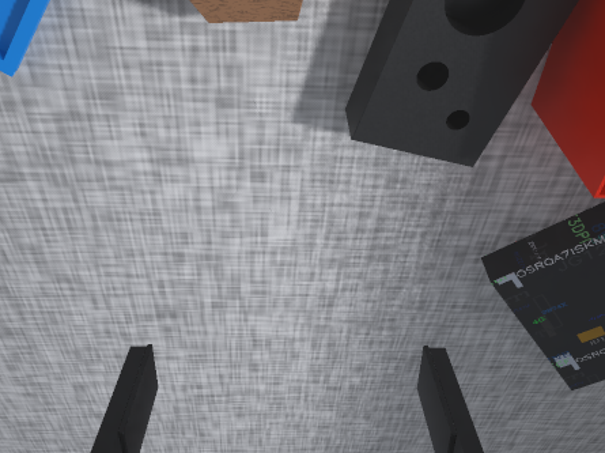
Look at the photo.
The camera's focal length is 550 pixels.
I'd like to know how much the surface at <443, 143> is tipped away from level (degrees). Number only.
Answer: 0
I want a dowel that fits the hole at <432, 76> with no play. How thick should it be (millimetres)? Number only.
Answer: 19
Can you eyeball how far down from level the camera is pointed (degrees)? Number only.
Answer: 46
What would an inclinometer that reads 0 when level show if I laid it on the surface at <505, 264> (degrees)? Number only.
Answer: 90
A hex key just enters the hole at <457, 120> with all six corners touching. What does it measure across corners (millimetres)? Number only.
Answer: 14
